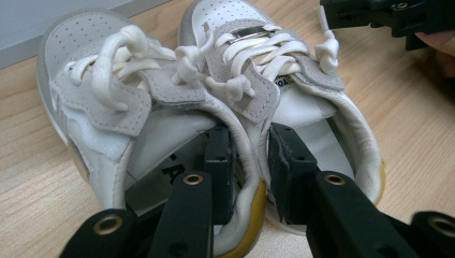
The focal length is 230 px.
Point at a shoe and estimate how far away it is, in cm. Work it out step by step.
Position in the image: (133, 120)
Endpoints: (94, 192), (202, 86)
Size in pixels = √((202 − 94)² + (192 − 86)²) = 151 px
True size ≈ 5.8 cm
Depth = focal length × true size / size in pixels = 230 × 5.8 / 151 = 8.8 cm
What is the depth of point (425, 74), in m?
0.21
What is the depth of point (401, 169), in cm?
17.1
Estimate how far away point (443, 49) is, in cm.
16.1
